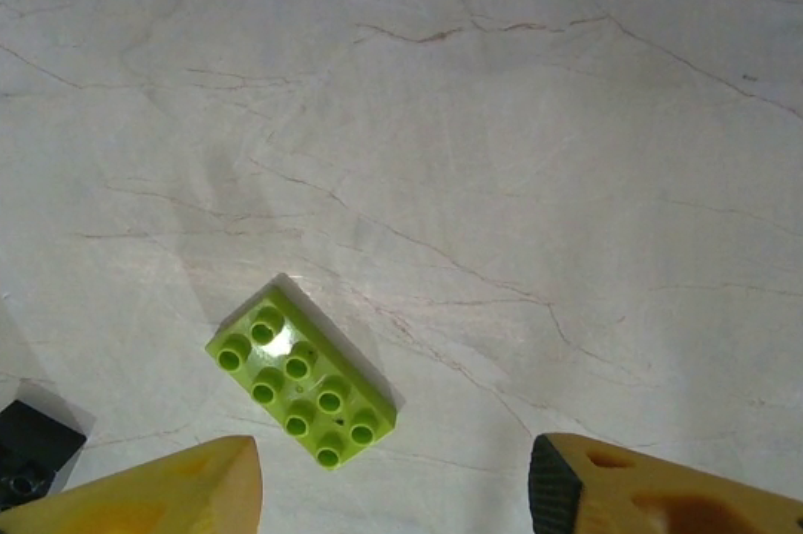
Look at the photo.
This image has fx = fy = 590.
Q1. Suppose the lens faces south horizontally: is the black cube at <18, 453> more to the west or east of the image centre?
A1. east

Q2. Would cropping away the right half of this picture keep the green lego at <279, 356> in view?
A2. yes

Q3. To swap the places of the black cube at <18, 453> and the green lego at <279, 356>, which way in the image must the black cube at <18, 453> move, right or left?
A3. right

